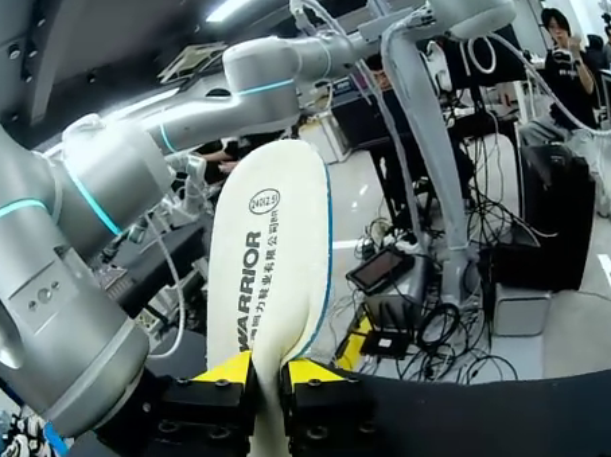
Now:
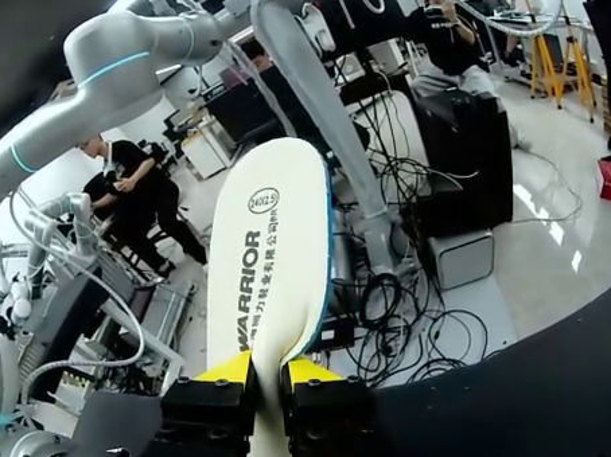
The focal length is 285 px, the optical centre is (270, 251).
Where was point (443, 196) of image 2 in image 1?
[520, 249]
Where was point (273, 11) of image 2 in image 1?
[401, 45]
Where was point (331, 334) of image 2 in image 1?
[388, 343]
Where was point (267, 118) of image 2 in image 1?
[382, 135]
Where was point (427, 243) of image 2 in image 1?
[494, 288]
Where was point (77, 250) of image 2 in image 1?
[182, 206]
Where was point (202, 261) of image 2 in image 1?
hidden
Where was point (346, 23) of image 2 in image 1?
[463, 69]
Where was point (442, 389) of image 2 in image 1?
[436, 391]
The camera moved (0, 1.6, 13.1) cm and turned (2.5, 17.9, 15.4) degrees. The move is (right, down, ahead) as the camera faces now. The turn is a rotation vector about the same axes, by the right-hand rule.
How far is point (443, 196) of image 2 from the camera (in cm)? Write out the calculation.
Same point in image 1: (520, 249)
Lens distortion: too large to triangulate
Depth by eye ≈ 89.4 cm
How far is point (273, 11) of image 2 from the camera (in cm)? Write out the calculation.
Same point in image 1: (401, 45)
Lens distortion: too large to triangulate
Depth by eye ≈ 53.4 cm
